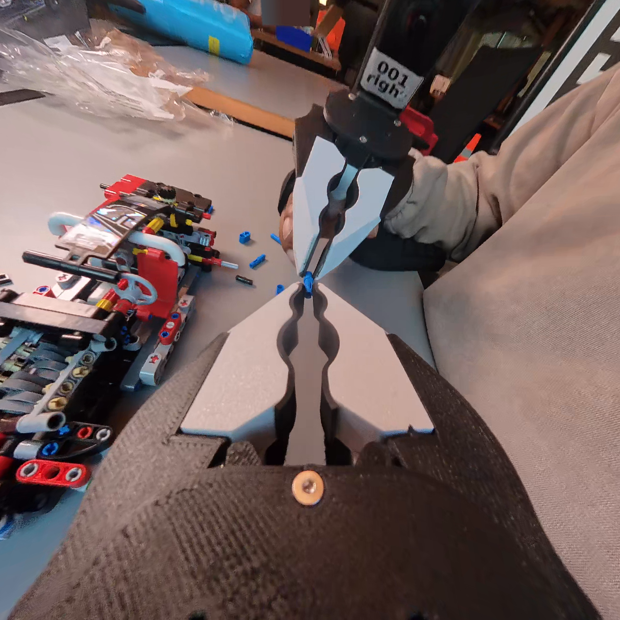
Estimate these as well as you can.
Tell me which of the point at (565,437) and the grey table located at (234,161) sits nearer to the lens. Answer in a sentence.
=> I'd say the point at (565,437).
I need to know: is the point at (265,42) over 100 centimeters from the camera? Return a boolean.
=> true
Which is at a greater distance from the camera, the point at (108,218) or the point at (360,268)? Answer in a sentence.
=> The point at (360,268) is farther.
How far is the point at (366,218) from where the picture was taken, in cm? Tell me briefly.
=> Looks like 17.2 centimeters.
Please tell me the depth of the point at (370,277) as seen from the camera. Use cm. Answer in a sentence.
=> The camera is 31.6 centimeters from the point at (370,277).
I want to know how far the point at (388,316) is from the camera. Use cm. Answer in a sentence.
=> Its depth is about 27.6 centimeters.
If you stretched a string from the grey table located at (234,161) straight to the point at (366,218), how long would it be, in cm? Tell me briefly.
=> About 35.7 centimeters apart.
